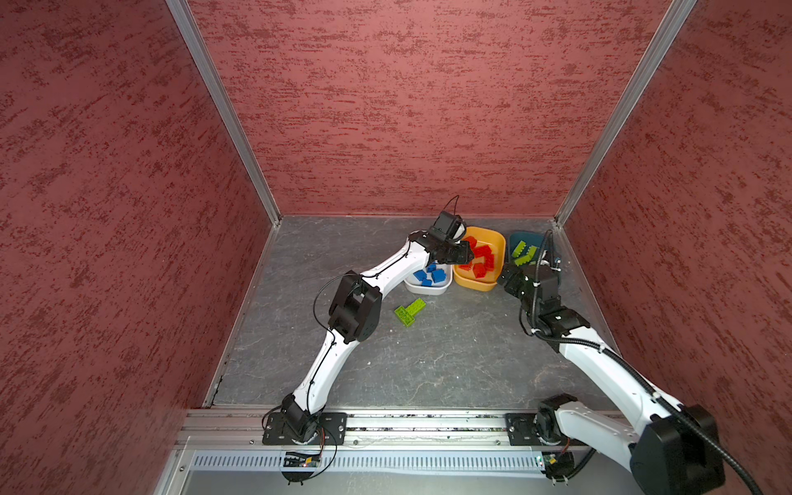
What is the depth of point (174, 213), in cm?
72.6
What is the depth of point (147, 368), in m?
0.649
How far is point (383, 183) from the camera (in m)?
1.140
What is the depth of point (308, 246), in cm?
114.4
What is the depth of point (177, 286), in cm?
73.5
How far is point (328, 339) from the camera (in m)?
0.631
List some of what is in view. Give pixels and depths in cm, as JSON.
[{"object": "green lego brick long", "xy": [416, 307], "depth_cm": 96.3}, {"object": "green lego brick", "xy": [531, 253], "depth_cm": 108.8}, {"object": "narrow green lego brick", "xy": [404, 315], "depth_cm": 94.2}]
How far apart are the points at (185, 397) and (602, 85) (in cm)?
142.9
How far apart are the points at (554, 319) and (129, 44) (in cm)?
102.1
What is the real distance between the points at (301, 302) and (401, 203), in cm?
54.1
